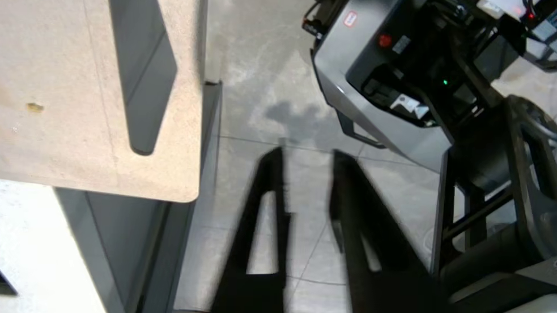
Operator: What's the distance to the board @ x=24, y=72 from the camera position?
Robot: 210 mm
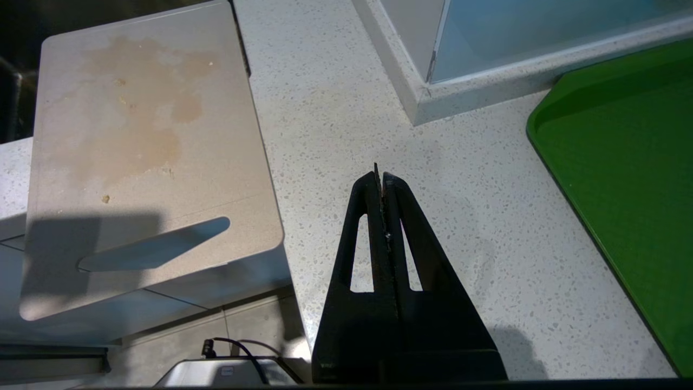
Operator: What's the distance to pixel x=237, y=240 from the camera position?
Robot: 339 mm
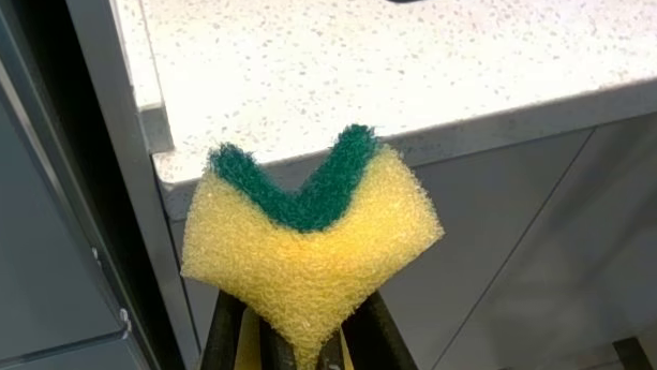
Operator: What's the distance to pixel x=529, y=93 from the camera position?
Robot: 453 mm
